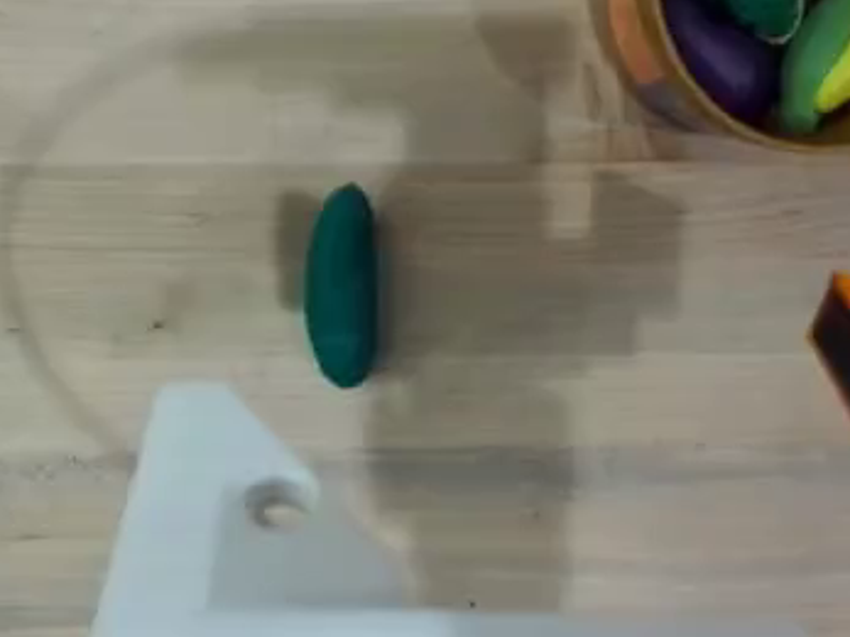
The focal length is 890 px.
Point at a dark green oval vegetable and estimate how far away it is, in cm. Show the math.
Pixel: (344, 253)
Endpoints: (341, 187), (341, 385)
Apparent size = 385 - 187 = 198 px
Real size ≈ 8.9 cm
Depth = focal length · real size / apparent size = 890 · 8.9 / 198 = 40.0 cm
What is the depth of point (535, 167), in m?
0.423
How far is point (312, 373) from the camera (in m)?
0.428
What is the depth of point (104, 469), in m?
0.429
